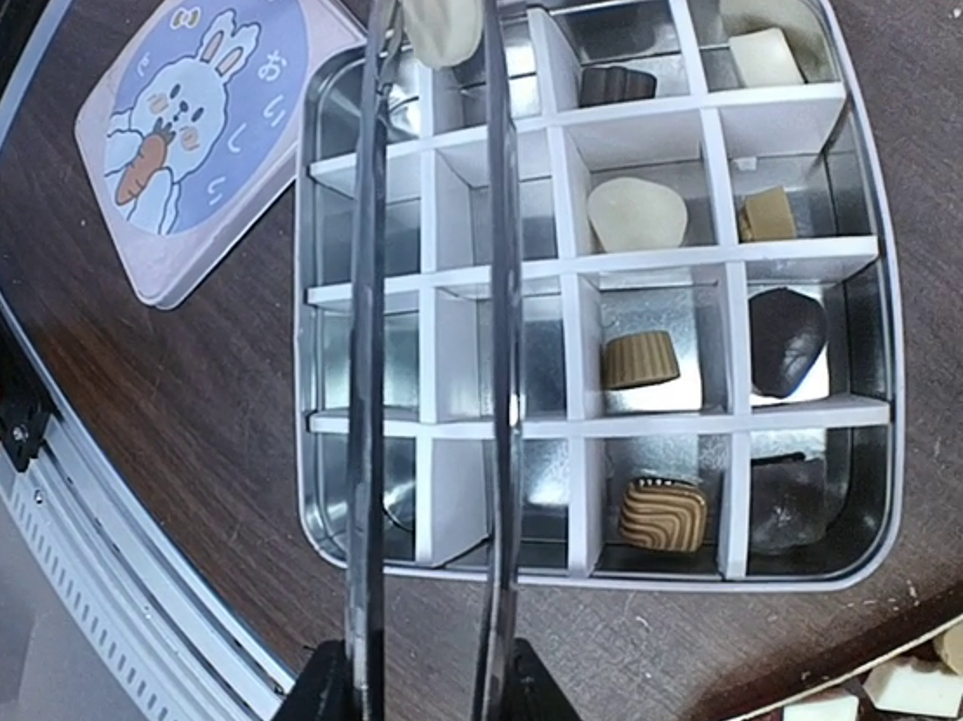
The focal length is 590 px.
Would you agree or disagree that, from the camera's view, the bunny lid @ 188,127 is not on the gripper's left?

disagree

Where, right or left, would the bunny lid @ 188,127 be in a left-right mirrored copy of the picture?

right

